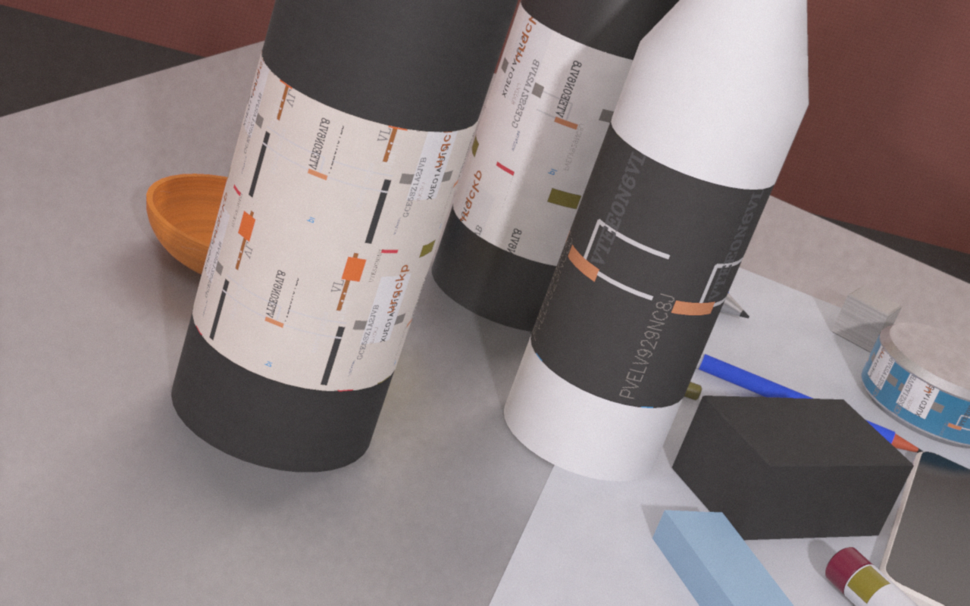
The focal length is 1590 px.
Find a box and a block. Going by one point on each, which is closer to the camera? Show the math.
Box: pixel (791, 466), depth ≈ 69.9 cm
Block: pixel (865, 317), depth ≈ 95.4 cm
Depths: 69.9 < 95.4
Closer to the camera: box
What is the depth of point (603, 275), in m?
0.69
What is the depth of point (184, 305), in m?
0.74
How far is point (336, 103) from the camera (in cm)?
58.0
